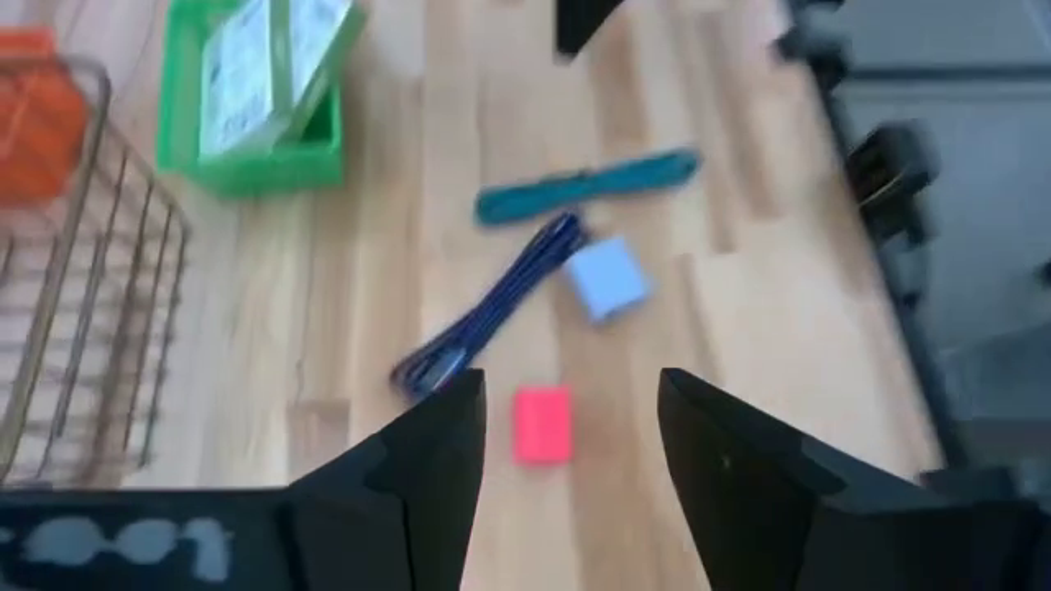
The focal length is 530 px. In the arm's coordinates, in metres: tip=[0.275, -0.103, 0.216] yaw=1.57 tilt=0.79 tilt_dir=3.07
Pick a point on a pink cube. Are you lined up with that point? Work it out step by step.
Pink cube: at (542, 426)
Spot straight below the gripper: (522, 497)
Gap right in the picture ≈ 0.009 m
Gap up in the picture ≈ 0.035 m
Picture right, in the arm's axes = (cos(yaw), sin(yaw)) = (cos(1.57), sin(1.57)) = (0.001, 1.000)
Picture up, in the arm's axes = (-sin(yaw), cos(yaw)) = (-1.000, 0.001)
Move = gap right · picture right + gap up · picture up = 0.009 · (0.001, 1.000) + 0.035 · (-1.000, 0.001) = (-0.035, 0.009) m
New position = tip + move = (0.275, -0.103) + (-0.035, 0.009) = (0.240, -0.094) m
Length of the move = √((-0.035)² + 0.009²) = 0.036 m
Lined up (within 0.02 m)? 0.036 ≥ 0.02, so no
